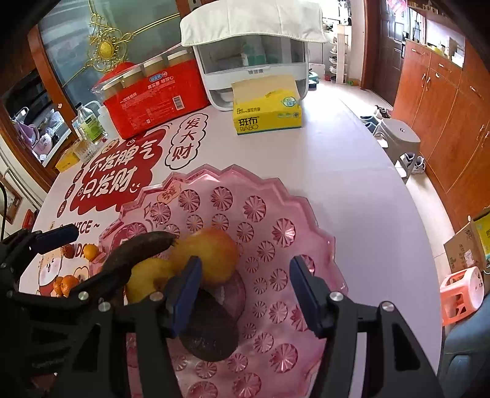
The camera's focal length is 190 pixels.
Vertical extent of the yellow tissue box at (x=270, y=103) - 8.8 cm
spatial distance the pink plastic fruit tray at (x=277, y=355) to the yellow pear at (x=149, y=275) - 13.9 cm
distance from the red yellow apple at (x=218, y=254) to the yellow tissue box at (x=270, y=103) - 29.6 cm
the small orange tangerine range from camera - 23.5 cm
